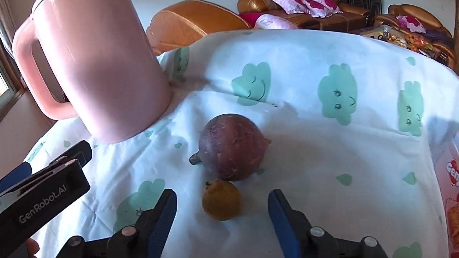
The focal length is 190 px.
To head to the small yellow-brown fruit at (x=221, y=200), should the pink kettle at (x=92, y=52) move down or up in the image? Down
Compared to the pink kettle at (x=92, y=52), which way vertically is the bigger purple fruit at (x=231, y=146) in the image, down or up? Down
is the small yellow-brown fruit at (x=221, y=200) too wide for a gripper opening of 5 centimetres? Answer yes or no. No
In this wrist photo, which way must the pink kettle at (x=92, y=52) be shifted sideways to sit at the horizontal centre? Right
